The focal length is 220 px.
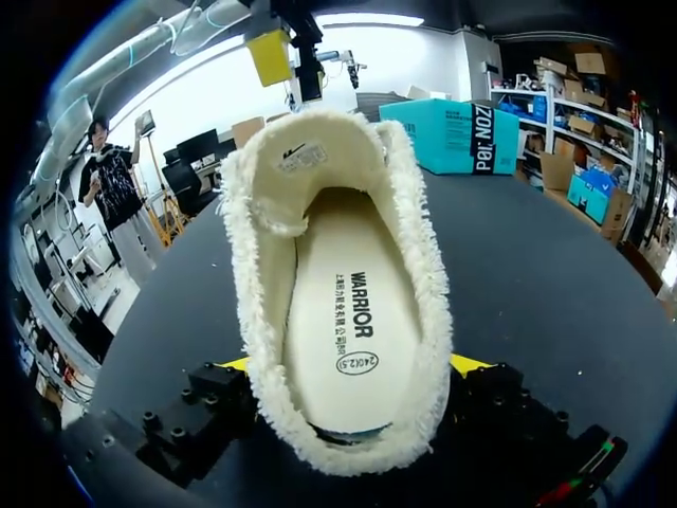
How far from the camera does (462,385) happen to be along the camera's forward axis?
0.071 metres

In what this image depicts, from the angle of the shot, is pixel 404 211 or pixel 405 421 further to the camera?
pixel 404 211

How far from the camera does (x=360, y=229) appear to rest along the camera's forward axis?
0.151 m

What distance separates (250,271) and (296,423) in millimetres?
54

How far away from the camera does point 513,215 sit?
228 mm

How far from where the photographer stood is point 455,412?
0.070m

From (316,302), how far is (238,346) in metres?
0.066

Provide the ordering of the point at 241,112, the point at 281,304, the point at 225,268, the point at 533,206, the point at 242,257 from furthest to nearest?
the point at 241,112
the point at 533,206
the point at 225,268
the point at 281,304
the point at 242,257

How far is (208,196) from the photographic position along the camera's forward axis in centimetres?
196.4

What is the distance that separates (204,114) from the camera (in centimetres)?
202.9

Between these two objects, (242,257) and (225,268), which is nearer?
(242,257)

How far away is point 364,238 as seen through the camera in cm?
14.6

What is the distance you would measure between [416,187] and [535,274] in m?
0.152

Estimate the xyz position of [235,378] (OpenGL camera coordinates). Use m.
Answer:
(-0.043, -0.040, -0.067)

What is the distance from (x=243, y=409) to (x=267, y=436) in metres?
0.035

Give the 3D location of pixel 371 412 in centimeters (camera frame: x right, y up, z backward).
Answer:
(0.7, -5.0, -6.6)

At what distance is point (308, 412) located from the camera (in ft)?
0.223
